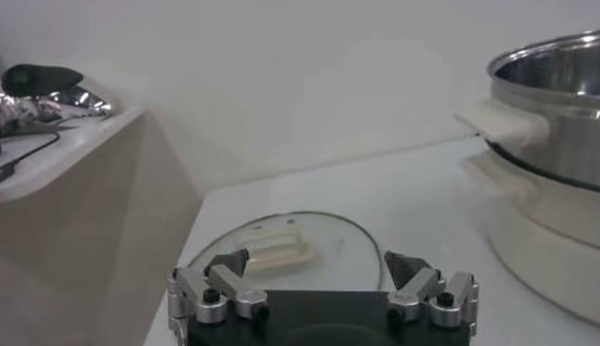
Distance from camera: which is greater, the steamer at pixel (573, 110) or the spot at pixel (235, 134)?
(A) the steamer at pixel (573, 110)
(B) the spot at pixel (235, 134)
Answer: B
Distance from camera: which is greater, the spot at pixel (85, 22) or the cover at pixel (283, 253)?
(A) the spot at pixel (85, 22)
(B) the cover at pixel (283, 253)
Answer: A
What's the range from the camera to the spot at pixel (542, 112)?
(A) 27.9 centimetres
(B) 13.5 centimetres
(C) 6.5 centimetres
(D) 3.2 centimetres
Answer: A
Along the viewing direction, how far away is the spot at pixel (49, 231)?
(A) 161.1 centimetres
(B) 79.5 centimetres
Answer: B
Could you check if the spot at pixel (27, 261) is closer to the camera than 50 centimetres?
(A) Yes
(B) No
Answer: B
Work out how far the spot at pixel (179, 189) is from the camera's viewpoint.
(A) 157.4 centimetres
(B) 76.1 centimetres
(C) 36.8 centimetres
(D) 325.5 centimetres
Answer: B
